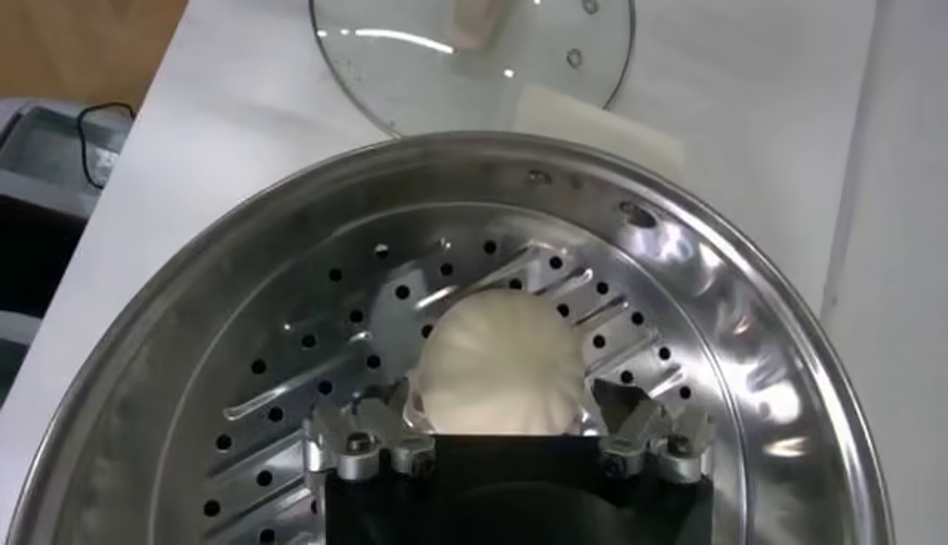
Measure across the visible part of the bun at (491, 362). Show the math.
Actual size: about 7.3 cm
Opposite edges: (418, 362), (584, 362)
Size in pixels = 584 - 418 = 166 px
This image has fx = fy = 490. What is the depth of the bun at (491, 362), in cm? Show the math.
Depth = focal length * actual size / size in pixels = 490 * 7.3 / 166 = 21.5 cm
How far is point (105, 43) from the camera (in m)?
1.11
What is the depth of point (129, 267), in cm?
36.0
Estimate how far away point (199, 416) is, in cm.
21.5
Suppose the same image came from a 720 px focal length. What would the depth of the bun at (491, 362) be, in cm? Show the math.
Depth = focal length * actual size / size in pixels = 720 * 7.3 / 166 = 31.7 cm
